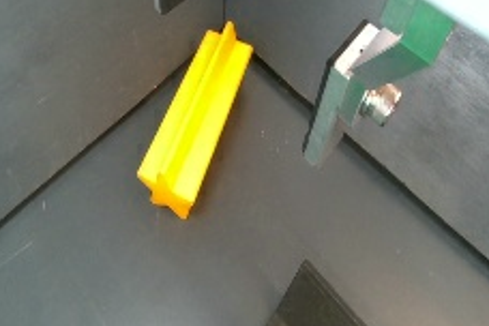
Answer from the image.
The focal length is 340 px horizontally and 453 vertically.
Operator: How wide must the gripper open to fit around the star? (Unit: centimeters)
Robot: 5.4 centimeters
Operator: The star is how far from the camera? (Unit: centimeters)
Robot: 29.7 centimeters
